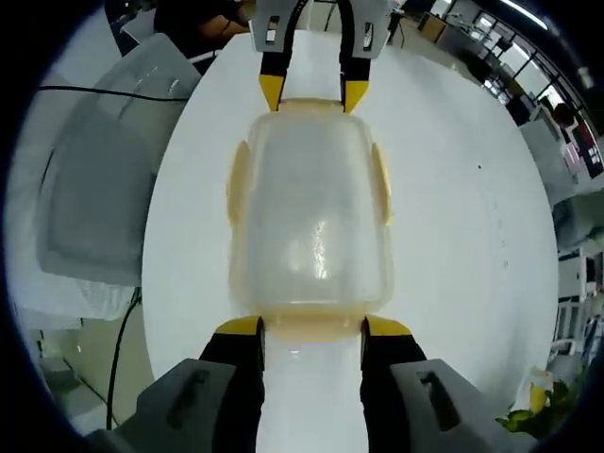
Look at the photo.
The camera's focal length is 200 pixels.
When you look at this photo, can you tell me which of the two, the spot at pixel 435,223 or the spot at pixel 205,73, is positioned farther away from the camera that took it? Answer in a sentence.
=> Checking the spot at pixel 435,223 against the spot at pixel 205,73, the farther from the camera turns out to be the spot at pixel 205,73.
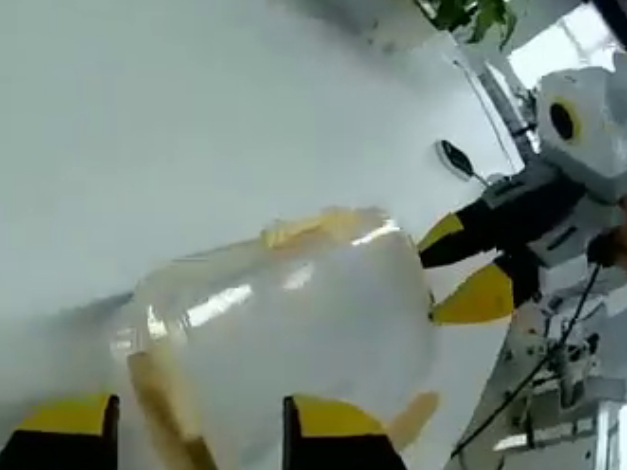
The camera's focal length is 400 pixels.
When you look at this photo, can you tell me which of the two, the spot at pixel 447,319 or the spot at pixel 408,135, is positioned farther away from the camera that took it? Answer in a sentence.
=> Checking the spot at pixel 447,319 against the spot at pixel 408,135, the farther from the camera turns out to be the spot at pixel 408,135.
